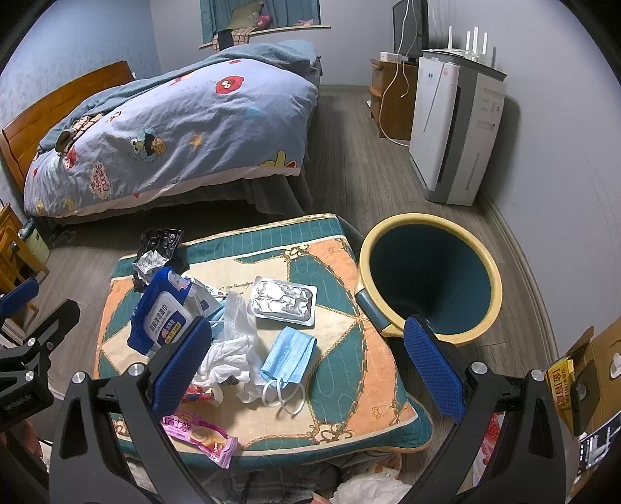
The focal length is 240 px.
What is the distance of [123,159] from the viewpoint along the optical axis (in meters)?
0.573

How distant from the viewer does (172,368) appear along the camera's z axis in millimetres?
68

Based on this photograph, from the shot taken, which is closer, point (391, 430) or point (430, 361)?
point (430, 361)

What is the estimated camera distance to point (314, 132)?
1373mm

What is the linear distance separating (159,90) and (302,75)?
0.509m

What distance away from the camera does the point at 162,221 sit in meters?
0.891

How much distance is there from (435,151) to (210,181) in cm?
77.1

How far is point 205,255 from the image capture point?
0.432 metres

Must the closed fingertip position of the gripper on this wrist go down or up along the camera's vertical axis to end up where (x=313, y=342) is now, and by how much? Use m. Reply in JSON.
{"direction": "down", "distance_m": 0.074}

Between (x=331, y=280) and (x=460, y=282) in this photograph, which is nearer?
(x=331, y=280)

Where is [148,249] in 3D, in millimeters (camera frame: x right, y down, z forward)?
(-314, -9, 397)

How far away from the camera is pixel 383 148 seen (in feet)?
3.902

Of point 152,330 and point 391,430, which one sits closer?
point 391,430

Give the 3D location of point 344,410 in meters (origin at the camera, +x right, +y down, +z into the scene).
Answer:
(0.046, 0.194, 0.247)

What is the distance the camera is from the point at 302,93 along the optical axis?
452 mm

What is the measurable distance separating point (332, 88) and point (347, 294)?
2.919 meters

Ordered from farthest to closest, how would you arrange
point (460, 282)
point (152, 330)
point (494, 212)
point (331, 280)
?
point (494, 212)
point (460, 282)
point (331, 280)
point (152, 330)

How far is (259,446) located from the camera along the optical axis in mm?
218

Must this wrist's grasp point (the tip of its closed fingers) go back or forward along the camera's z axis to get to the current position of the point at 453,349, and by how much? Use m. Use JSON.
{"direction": "back", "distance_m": 0.052}

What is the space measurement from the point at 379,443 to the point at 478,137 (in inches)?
36.44

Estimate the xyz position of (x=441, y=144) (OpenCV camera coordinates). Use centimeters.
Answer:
(47.6, -39.3, 68.8)

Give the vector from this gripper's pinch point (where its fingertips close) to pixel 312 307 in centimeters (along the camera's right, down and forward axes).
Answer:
(0.7, 4.2, 21.8)

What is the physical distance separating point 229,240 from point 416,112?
99.5cm

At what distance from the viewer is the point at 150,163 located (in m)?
0.573

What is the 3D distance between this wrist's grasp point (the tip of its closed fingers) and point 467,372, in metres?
0.087

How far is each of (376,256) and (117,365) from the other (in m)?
0.506

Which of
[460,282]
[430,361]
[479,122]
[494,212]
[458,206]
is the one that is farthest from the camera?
[458,206]
